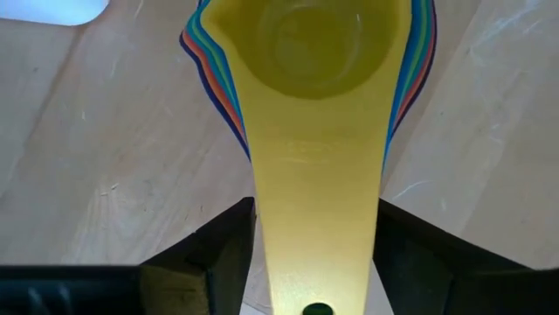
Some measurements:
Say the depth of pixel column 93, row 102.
15.7 cm
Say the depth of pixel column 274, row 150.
8.1 cm
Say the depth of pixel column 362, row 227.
8.6 cm
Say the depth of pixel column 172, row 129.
15.6 cm
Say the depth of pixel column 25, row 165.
15.9 cm
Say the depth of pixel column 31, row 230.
15.8 cm
